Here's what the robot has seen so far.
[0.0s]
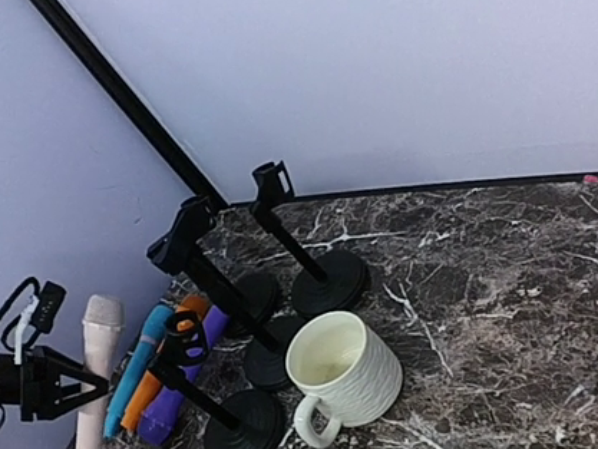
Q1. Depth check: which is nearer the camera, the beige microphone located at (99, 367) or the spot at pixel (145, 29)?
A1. the beige microphone located at (99, 367)

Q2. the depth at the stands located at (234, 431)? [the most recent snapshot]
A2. 0.544 m

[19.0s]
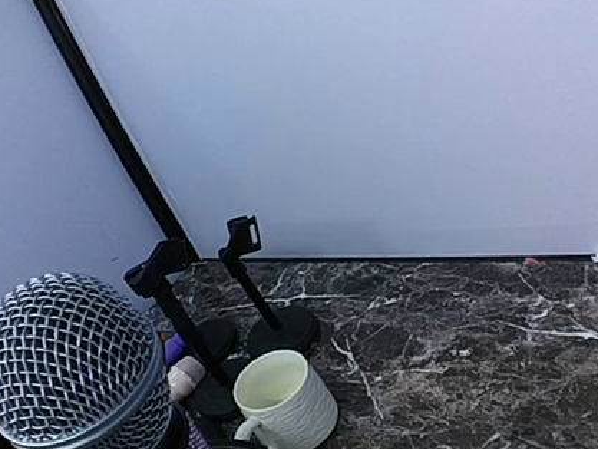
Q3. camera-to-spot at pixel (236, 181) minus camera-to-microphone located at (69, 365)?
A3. 0.789 m

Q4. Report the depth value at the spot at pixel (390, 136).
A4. 0.671 m

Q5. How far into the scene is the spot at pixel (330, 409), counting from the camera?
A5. 0.525 m

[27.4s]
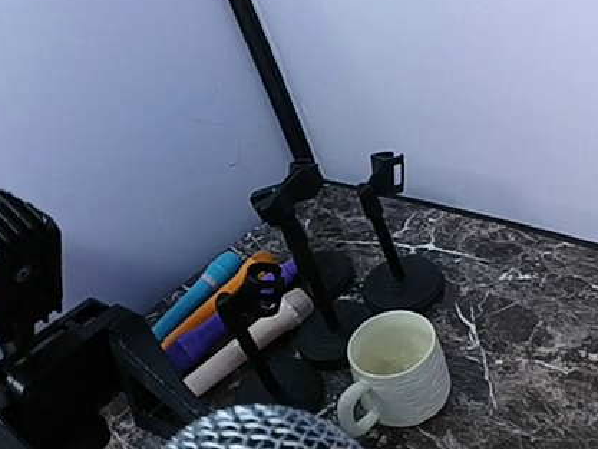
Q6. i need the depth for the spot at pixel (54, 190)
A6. 0.742 m

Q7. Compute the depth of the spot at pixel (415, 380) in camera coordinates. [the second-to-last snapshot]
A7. 0.542 m

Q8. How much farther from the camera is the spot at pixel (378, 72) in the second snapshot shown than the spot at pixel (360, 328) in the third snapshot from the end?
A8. 0.146 m

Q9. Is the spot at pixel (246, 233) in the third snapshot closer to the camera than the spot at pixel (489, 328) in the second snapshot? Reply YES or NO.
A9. NO

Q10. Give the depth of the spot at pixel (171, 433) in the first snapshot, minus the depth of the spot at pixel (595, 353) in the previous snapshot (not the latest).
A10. 0.160 m

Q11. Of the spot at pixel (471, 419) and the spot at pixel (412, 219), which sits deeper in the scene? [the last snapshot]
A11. the spot at pixel (412, 219)

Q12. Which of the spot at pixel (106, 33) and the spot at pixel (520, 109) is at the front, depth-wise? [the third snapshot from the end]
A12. the spot at pixel (520, 109)

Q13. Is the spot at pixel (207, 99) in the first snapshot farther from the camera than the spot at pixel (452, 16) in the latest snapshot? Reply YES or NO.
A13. YES

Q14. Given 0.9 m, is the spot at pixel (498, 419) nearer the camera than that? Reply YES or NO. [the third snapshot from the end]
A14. YES

